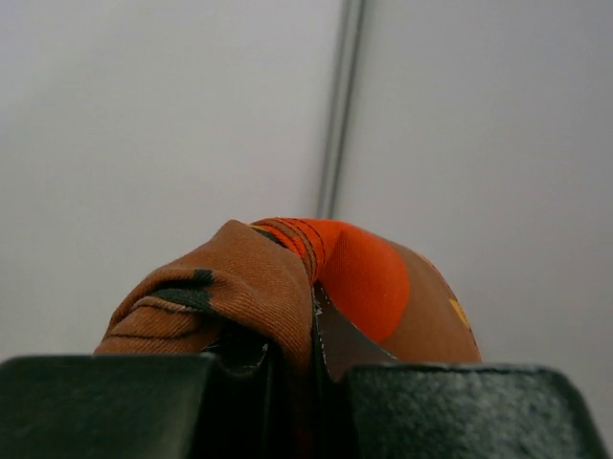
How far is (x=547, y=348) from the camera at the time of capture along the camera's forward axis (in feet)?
1.05

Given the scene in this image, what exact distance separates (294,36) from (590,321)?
47.3cm

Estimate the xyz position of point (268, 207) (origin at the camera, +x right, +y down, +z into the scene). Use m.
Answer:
(-0.062, -0.041, 0.619)

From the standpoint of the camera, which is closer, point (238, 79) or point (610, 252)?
point (610, 252)

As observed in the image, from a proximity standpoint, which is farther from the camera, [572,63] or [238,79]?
[238,79]

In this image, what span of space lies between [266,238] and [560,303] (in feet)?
0.99

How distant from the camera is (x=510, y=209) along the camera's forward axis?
0.34 m

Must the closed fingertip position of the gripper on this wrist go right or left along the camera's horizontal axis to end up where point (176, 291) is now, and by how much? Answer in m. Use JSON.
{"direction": "left", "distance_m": 0.026}

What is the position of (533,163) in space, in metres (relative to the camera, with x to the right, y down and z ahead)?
(0.194, -0.059, 0.316)

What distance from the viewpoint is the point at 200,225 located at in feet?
1.94

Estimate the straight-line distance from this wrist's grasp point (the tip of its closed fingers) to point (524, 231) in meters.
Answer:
0.27

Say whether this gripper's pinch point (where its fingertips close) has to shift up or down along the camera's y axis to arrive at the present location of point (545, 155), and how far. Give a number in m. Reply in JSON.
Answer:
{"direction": "up", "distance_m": 0.084}

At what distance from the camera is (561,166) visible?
11.65 inches

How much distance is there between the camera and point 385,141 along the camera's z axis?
0.48 meters

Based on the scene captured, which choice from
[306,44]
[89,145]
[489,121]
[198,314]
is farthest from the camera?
[306,44]

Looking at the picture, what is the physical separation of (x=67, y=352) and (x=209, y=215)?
328 mm

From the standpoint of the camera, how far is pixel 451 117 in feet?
1.27

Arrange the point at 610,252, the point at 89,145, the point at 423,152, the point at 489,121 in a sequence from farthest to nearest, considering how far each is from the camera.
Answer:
the point at 89,145, the point at 423,152, the point at 489,121, the point at 610,252

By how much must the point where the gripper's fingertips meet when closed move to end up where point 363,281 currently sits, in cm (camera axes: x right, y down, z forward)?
(2.7, 0.0, 0.4)

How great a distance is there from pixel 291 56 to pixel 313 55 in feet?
0.11

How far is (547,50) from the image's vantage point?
0.30 m

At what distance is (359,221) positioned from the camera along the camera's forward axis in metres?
0.56

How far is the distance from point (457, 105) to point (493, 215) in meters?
0.12

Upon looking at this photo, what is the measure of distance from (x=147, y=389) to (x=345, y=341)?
0.06 metres

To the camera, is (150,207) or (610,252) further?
(150,207)

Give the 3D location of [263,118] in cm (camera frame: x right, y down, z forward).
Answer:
(-6.2, -16.9, 55.1)

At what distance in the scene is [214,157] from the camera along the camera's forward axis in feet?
1.81
